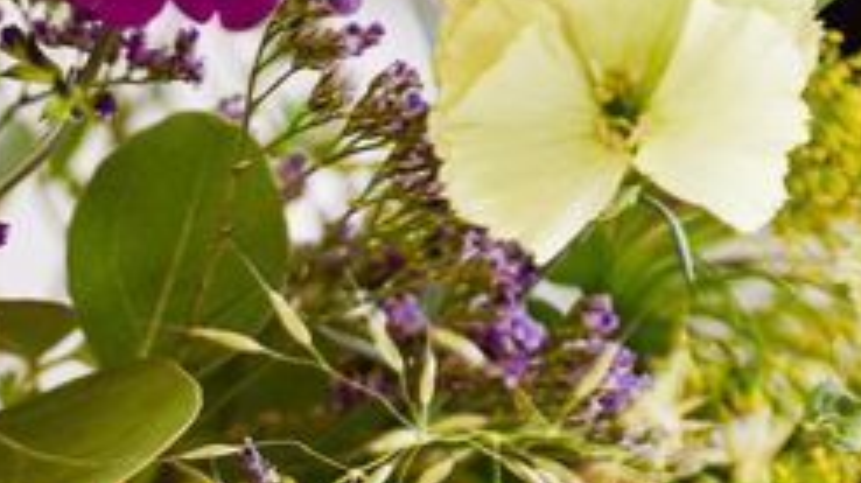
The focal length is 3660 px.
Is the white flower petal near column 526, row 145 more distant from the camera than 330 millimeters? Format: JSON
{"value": true}
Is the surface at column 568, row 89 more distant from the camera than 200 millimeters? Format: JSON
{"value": true}
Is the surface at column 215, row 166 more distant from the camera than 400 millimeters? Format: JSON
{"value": true}
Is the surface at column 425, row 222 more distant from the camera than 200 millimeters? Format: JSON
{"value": true}
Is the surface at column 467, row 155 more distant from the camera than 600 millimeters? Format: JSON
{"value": false}
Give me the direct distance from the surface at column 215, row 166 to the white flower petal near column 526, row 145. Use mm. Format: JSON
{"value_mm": 68}
